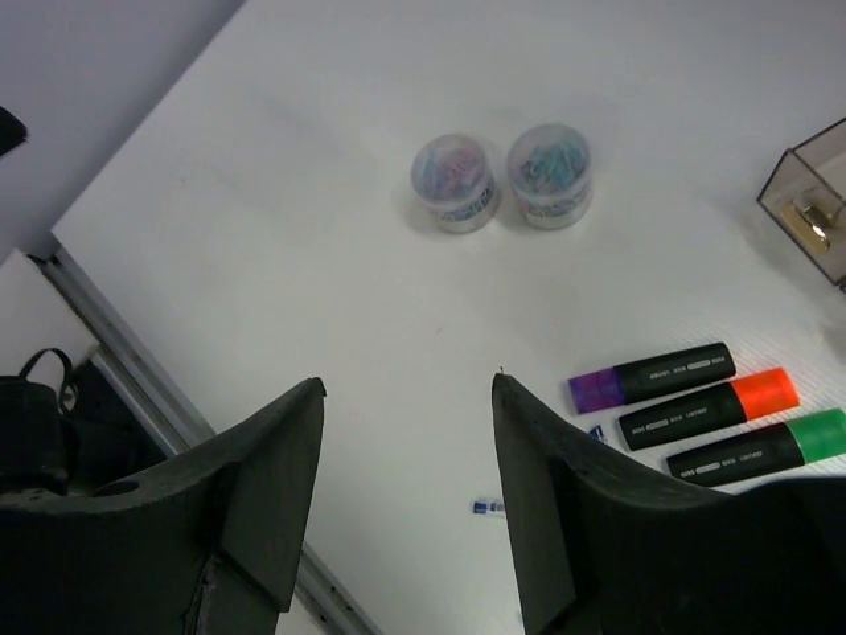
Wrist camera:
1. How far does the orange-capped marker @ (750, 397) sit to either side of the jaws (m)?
right by 0.206 m
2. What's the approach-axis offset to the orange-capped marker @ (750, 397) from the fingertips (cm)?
~8.7 cm
